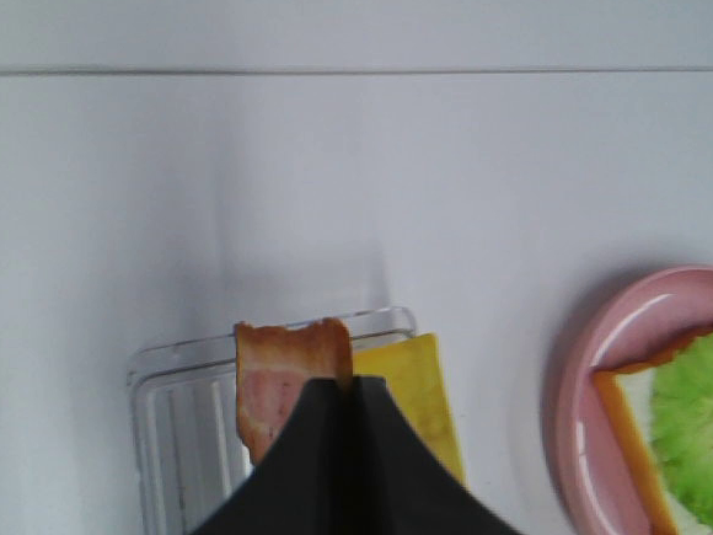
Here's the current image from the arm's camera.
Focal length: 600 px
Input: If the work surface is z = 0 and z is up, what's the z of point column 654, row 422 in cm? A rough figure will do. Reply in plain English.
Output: Its height is 3 cm.
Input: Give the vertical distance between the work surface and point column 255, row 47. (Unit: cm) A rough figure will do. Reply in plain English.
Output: Its height is 0 cm.
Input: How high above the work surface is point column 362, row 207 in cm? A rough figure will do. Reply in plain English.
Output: Its height is 0 cm.
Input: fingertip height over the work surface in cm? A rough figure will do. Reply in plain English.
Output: The tips are 20 cm up.
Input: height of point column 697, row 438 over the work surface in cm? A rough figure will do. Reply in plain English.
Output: Its height is 3 cm.
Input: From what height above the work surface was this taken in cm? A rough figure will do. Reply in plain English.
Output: The camera is at 32 cm.
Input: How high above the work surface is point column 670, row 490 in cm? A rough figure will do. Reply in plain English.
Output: Its height is 3 cm.
